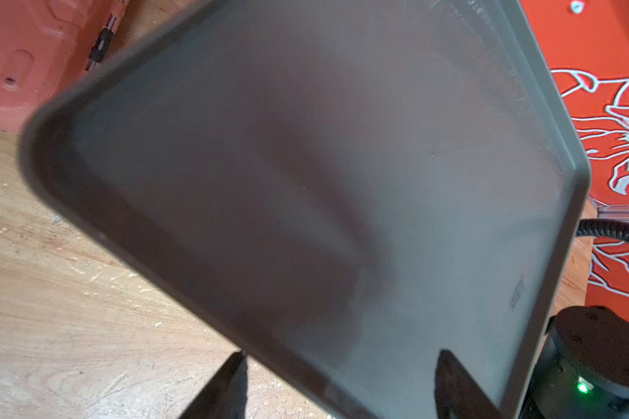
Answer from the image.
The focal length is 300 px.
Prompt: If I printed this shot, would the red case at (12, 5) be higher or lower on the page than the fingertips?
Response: Higher.

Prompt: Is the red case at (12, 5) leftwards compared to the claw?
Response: Yep.

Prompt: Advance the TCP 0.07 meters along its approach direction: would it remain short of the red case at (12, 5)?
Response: Yep.

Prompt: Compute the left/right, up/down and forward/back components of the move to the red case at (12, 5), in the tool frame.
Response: 0.186 meters to the left, 0.102 meters up, 0.136 meters forward.

